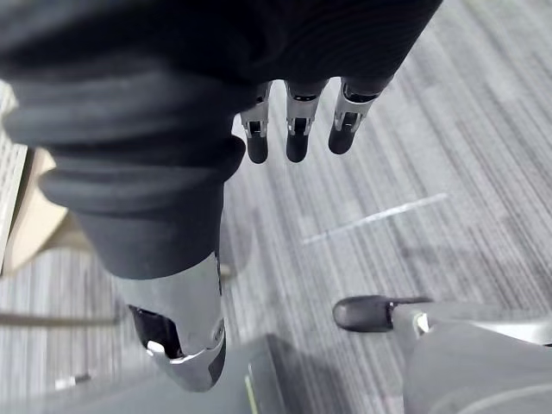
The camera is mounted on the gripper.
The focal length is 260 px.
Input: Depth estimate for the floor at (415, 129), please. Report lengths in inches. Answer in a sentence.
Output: Measured from the camera, the floor at (415, 129) is 23.5 inches away.
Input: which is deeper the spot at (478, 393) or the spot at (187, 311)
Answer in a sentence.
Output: Out of the spot at (478, 393) and the spot at (187, 311), the one further from the camera is the spot at (478, 393).
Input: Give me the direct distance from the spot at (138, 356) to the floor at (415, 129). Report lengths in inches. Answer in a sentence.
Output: The spot at (138, 356) and the floor at (415, 129) sit about 36.6 inches from each other.
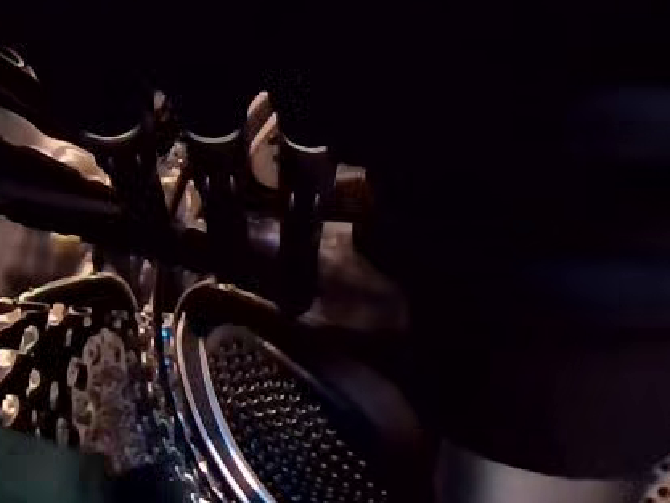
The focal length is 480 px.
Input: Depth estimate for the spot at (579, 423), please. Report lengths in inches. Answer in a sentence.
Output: Measured from the camera, the spot at (579, 423) is 2.6 inches away.
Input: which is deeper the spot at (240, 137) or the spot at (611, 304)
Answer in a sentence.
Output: Out of the spot at (240, 137) and the spot at (611, 304), the one further from the camera is the spot at (240, 137).
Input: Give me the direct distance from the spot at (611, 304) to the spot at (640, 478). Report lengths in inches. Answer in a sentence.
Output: The spot at (611, 304) and the spot at (640, 478) sit about 1.4 inches from each other.
